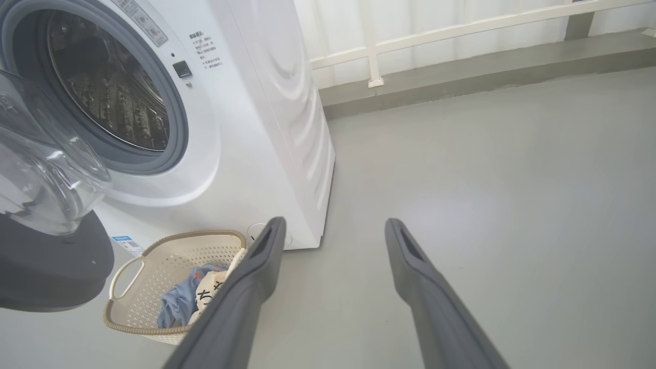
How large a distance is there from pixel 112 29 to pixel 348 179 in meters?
0.653

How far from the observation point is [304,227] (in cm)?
58.4

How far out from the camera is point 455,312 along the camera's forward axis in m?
0.066

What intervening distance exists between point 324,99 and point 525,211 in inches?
38.66

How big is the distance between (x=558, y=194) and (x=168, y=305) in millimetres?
932

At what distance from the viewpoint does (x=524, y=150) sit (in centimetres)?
72.5

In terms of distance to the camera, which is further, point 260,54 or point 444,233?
point 444,233

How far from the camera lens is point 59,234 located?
328 millimetres

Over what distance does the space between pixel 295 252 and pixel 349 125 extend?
702mm

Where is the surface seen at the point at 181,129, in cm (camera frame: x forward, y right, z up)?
(45.7, -26.6, 13.7)

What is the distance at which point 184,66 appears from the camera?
38.2 cm

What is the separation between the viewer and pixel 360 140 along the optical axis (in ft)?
3.330

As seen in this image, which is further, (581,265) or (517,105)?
(517,105)

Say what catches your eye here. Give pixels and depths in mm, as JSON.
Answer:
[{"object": "basket", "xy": [154, 266], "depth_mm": 625}, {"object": "white railing", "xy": [463, 28], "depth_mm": 1032}, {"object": "low grey kerb", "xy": [487, 62], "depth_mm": 1089}, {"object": "clothes", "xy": [189, 297], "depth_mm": 547}]

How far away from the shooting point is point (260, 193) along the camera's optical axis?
52.2cm

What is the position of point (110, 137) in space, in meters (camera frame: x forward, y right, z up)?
(0.581, -0.508, 0.160)

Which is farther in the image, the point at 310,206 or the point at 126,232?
the point at 126,232

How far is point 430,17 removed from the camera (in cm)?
104.5
